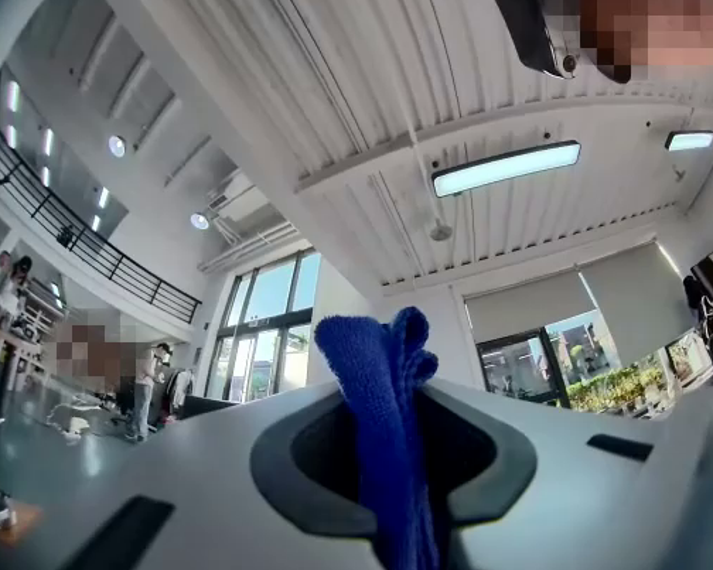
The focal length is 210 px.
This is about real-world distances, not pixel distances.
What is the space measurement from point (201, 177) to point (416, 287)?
6.269 m

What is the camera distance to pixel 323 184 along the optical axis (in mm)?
1612

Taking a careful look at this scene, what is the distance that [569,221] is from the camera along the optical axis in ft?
6.349

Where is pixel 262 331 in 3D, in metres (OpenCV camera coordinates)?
(-2.180, 1.080, 4.811)

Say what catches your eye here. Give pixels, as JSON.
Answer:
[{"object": "cloth", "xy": [386, 453]}]

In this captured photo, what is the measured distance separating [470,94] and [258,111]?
5.070 ft

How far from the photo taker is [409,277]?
3.114 metres

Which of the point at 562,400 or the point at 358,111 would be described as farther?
the point at 562,400

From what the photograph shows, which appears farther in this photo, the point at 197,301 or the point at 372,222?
the point at 197,301

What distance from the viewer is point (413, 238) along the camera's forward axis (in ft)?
7.857

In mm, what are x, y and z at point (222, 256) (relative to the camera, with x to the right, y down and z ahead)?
(-4044, -807, 6028)

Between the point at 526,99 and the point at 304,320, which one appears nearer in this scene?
the point at 526,99

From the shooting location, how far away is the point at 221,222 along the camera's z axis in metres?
5.513

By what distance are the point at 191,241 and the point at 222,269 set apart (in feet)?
4.236

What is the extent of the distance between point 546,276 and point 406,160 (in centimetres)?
271.1

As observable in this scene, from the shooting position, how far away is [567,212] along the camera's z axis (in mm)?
1828

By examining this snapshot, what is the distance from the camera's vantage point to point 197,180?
16.406ft

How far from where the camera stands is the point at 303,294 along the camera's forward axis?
186.14 inches
